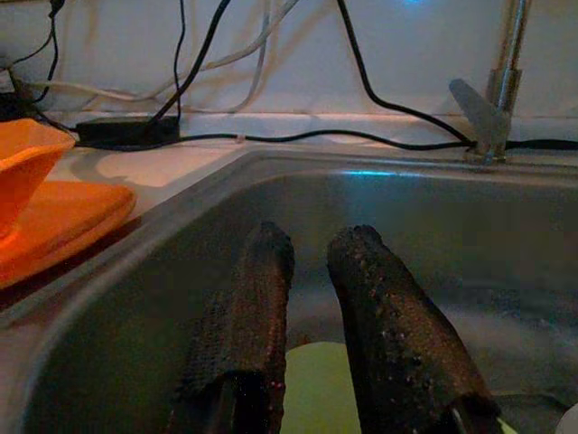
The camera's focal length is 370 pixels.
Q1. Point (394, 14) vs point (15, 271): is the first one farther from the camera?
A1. Yep

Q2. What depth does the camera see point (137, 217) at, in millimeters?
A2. Approx. 272 millimetres

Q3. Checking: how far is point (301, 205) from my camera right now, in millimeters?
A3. Approx. 379 millimetres

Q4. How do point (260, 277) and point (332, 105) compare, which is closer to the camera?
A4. Point (260, 277)

